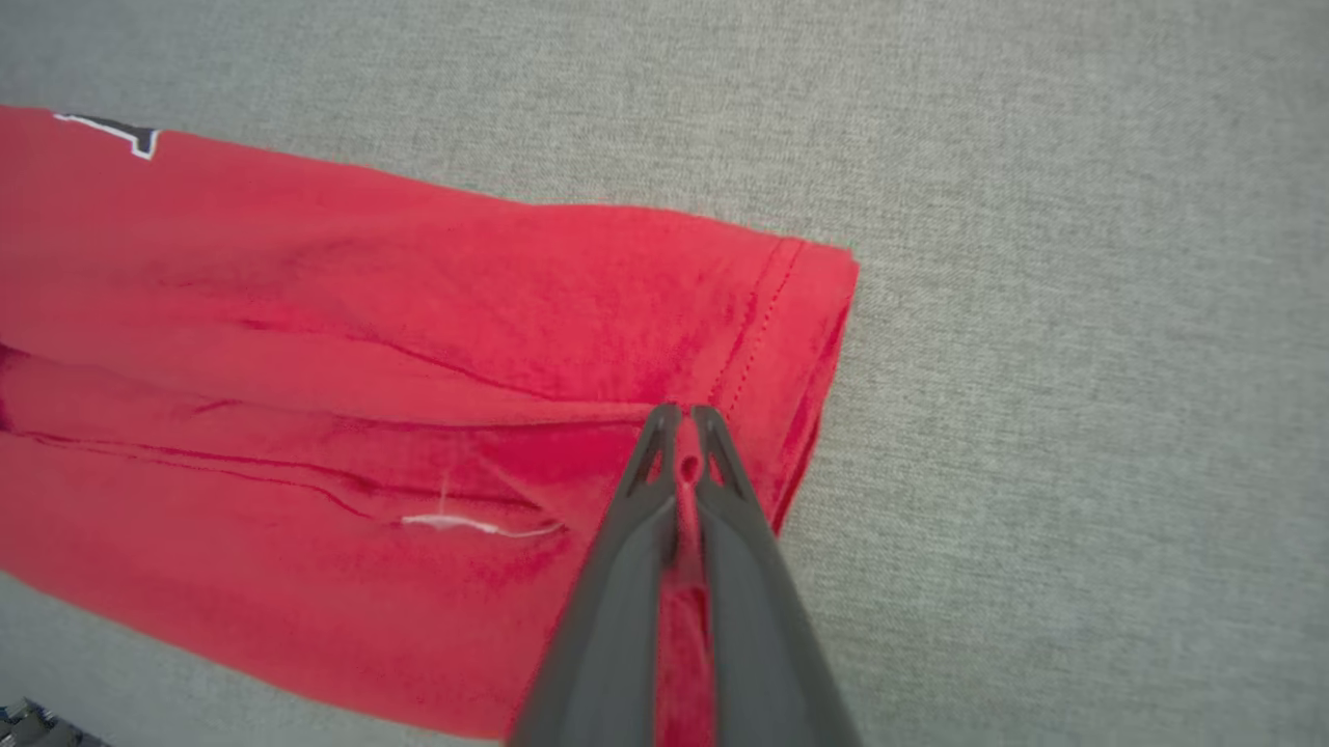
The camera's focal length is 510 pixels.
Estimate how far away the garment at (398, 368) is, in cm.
13.2
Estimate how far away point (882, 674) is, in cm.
11.7
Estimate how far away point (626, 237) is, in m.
0.124
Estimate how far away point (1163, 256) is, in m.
0.119
